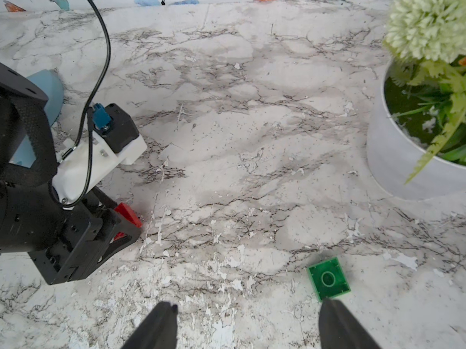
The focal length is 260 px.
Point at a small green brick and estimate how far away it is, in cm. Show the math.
Location: (325, 273)
Edge pixels: (313, 285), (343, 274)
Apparent size = √((343 − 313)² + (285 − 274)²) = 32 px
Actual size ≈ 3.2 cm
Distance from the camera = focal length × actual size ÷ apparent size = 260 × 3.2 ÷ 32 = 26.0 cm
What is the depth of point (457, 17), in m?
0.161
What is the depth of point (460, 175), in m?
0.199
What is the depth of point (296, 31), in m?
0.420
